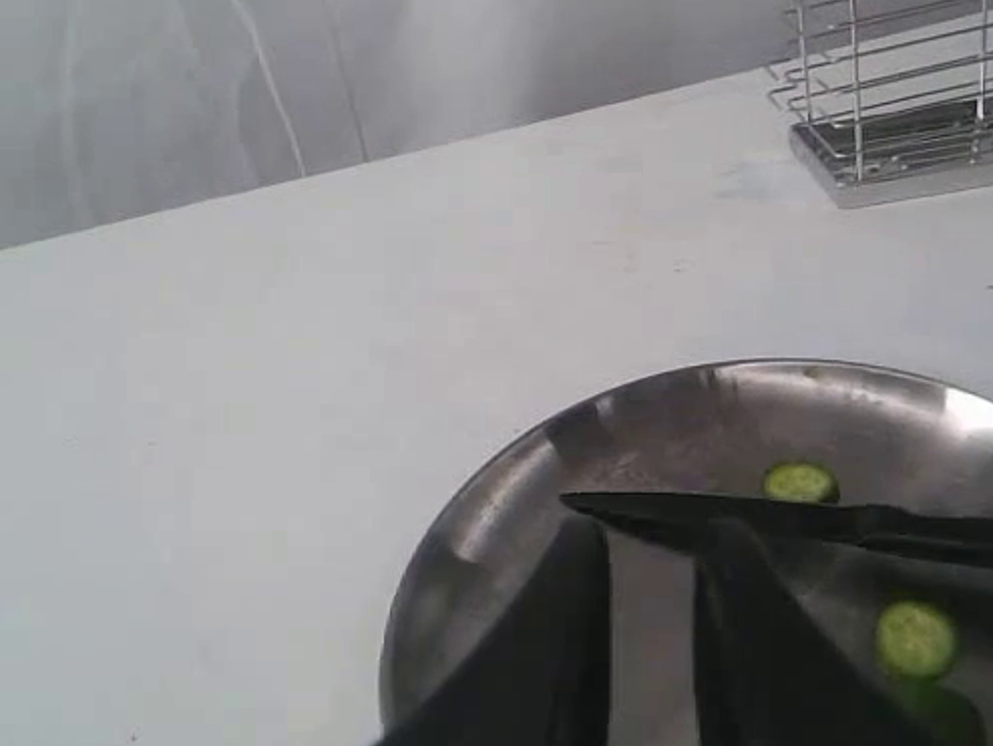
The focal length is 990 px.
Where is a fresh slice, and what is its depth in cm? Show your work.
Position in the image: (805, 481)
Edges: (764, 481), (837, 481)
Apparent size = 837 - 764 = 73 px
True size ≈ 2.6 cm
Depth = focal length * true size / apparent size = 990 * 2.6 / 73 = 35.3 cm
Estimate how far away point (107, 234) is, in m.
0.667
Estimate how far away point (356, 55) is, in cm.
81.2
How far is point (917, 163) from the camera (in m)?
0.625
